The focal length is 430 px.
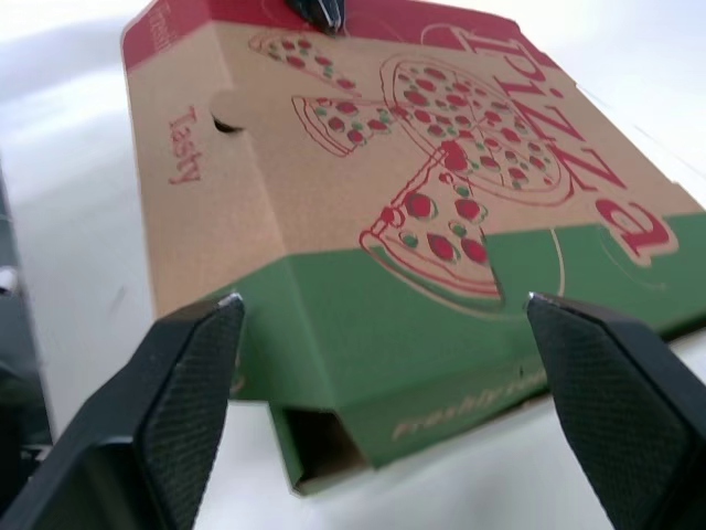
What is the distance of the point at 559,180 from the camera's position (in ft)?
0.62

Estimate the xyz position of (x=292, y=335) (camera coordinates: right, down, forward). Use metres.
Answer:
(-0.015, 0.016, 0.104)

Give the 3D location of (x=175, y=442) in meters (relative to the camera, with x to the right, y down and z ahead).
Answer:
(-0.027, 0.026, 0.063)

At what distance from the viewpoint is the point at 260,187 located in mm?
128

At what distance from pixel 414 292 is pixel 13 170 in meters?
0.30

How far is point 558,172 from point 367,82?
9.4cm

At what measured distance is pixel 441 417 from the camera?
0.473 ft

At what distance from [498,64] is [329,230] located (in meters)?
0.18

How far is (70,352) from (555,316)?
231 millimetres

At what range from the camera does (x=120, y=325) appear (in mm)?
227

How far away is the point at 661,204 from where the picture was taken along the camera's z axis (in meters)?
0.20

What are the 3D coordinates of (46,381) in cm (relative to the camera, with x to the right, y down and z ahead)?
(-15.3, 5.7, 21.1)

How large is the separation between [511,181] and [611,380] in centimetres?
12.2

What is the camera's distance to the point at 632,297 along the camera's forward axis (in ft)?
0.53

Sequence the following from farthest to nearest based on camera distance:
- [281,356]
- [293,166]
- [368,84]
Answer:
[368,84], [293,166], [281,356]

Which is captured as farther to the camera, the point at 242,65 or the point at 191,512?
the point at 242,65

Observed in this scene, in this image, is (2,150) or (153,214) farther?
(2,150)

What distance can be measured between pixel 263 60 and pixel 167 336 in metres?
0.14

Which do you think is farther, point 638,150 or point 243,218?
point 638,150

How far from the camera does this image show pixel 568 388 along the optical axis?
0.09 m

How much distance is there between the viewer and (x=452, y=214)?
0.494ft

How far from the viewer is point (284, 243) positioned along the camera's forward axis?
116 millimetres

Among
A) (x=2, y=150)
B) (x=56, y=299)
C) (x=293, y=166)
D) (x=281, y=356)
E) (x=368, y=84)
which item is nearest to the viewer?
(x=281, y=356)
